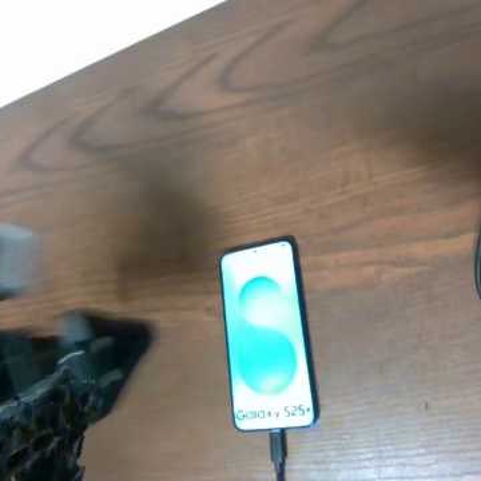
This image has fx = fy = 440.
<question>Longest side of the phone located at column 269, row 360 — how long?
A. 0.158 m
B. 0.266 m</question>
<answer>A.</answer>
<question>Distance of the phone located at column 269, row 360 from the lens?
A. 0.589 m
B. 0.371 m</question>
<answer>B.</answer>
